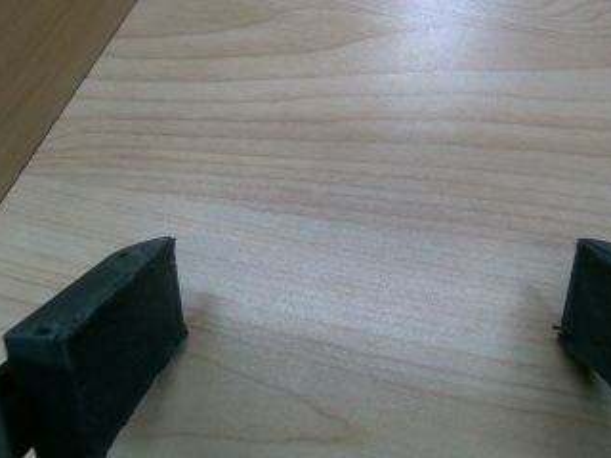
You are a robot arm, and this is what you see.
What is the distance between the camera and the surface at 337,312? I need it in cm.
Close to 10.0cm.
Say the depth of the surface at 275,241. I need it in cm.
Around 11.0cm.
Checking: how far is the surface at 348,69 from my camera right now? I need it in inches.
Looks like 5.4in.
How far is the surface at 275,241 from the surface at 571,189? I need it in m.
Looks like 0.083m.
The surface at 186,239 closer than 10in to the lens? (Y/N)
Y
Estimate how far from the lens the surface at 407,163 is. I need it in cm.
11.8cm, roughly.
